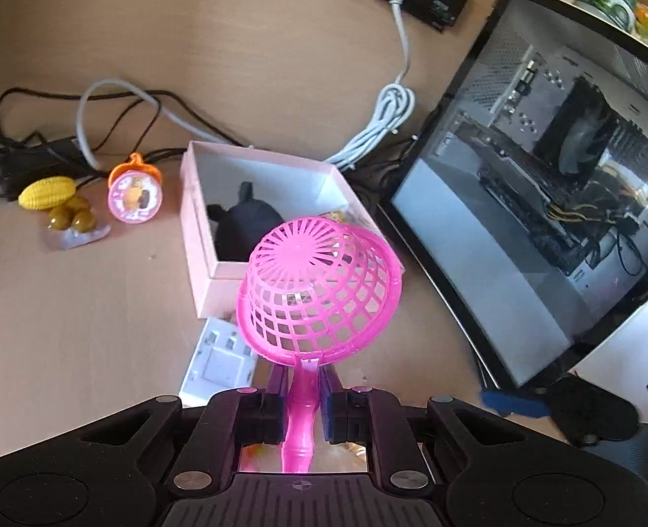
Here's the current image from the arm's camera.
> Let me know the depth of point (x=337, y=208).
45.9 centimeters
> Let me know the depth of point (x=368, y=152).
51.6 centimeters
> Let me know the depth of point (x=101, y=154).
38.6 centimeters
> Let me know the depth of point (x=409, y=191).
50.7 centimeters
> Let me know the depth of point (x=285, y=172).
44.6 centimeters
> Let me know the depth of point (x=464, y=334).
41.3 centimeters
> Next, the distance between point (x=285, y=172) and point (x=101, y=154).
23.6 centimeters
